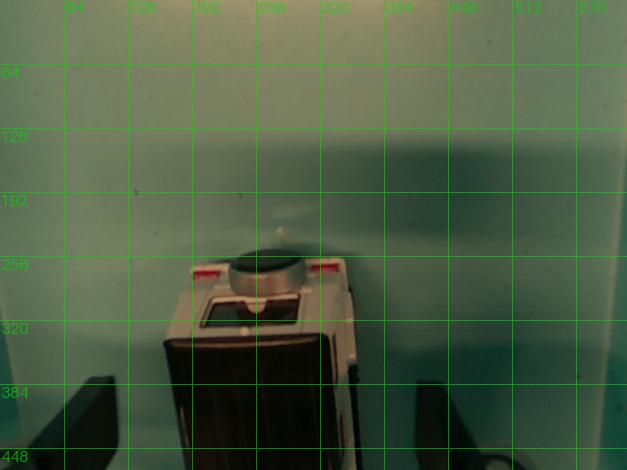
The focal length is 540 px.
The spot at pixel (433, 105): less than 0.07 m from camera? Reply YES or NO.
NO.
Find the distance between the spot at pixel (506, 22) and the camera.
The spot at pixel (506, 22) is at a depth of 0.159 m.
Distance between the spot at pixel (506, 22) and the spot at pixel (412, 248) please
A straight line from the spot at pixel (506, 22) to the spot at pixel (412, 248) would be 0.077 m long.
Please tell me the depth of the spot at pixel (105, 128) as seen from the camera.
From the look of it, the spot at pixel (105, 128) is 0.176 m from the camera.
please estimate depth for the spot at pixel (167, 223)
The camera sees the spot at pixel (167, 223) at a depth of 0.184 m.
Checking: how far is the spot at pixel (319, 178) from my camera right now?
The distance from the camera to the spot at pixel (319, 178) is 0.177 m.
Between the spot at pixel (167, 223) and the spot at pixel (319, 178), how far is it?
Between the spot at pixel (319, 178) and the spot at pixel (167, 223), the distance is 0.055 m.
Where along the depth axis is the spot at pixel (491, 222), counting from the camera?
The spot at pixel (491, 222) appears at a camera distance of 0.178 m.
